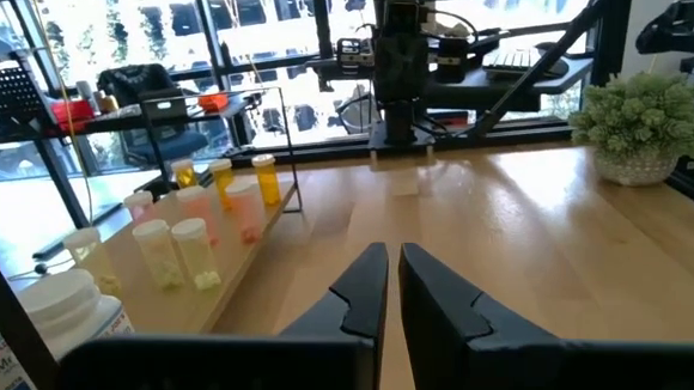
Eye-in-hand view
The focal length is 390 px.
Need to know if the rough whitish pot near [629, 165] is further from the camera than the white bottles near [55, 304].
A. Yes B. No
A. Yes

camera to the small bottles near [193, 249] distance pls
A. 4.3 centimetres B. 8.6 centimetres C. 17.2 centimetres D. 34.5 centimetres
D. 34.5 centimetres

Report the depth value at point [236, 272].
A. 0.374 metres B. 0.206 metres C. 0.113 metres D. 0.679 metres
A. 0.374 metres

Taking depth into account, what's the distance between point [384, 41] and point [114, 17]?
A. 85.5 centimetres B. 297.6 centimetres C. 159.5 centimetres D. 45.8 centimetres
B. 297.6 centimetres

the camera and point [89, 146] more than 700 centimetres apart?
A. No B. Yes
A. No

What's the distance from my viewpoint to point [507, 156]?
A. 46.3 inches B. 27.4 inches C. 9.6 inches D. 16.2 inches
B. 27.4 inches

